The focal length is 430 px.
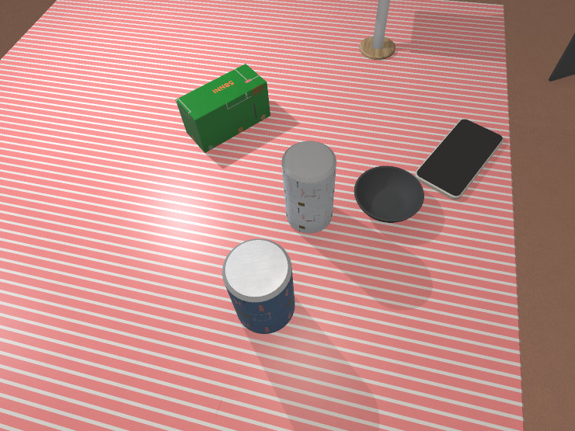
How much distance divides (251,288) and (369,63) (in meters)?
0.54

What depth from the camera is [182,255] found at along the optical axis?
0.59 meters

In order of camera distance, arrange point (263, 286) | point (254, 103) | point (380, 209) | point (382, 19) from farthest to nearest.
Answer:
1. point (382, 19)
2. point (254, 103)
3. point (380, 209)
4. point (263, 286)

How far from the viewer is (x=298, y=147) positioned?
0.52 meters

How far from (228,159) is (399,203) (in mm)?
271

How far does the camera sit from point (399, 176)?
2.033 feet

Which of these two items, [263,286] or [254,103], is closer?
[263,286]

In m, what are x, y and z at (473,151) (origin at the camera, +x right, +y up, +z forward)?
(0.283, 0.098, 0.653)

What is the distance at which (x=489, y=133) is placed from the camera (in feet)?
2.20

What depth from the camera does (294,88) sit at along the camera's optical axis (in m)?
0.76

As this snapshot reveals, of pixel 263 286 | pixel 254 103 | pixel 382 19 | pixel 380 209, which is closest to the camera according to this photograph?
pixel 263 286

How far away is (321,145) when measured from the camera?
1.712 feet

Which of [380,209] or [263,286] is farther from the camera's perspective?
[380,209]

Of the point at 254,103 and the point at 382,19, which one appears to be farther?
the point at 382,19

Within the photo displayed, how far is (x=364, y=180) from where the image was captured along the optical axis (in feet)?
2.03

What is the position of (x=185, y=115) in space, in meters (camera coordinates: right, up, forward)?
(-0.158, 0.154, 0.656)

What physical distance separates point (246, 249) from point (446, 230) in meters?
0.29

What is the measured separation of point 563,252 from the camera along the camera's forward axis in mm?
1496

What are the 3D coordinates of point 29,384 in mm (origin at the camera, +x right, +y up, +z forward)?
(-303, -199, 501)

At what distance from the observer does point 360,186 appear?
614mm

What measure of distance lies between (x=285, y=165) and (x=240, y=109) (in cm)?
20.8

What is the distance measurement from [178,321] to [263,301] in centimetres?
15.8

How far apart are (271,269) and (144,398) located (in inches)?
8.45
